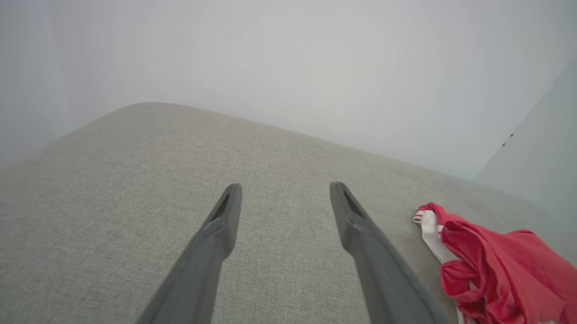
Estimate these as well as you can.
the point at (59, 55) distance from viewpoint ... 57.8cm
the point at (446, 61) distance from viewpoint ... 56.6cm
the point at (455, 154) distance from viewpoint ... 70.8cm
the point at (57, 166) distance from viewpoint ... 24.9cm
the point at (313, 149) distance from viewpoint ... 41.5cm
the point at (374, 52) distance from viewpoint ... 55.7cm
